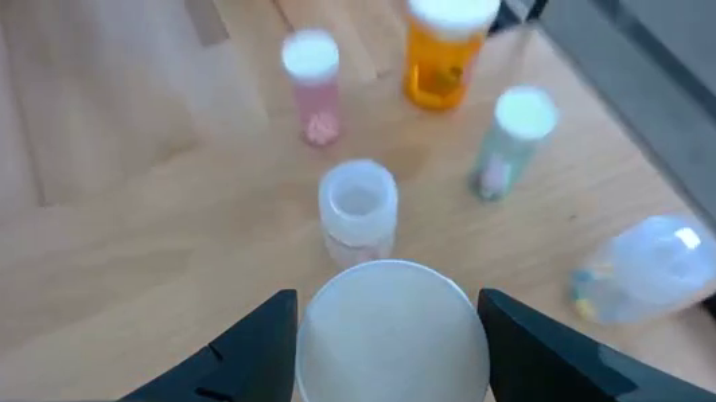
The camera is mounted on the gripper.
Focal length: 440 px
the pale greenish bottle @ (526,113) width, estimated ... 2.3 centimeters.
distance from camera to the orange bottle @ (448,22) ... 19.8 centimeters.
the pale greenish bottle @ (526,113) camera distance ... 18.3 centimeters.
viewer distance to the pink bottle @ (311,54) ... 19.9 centimeters.
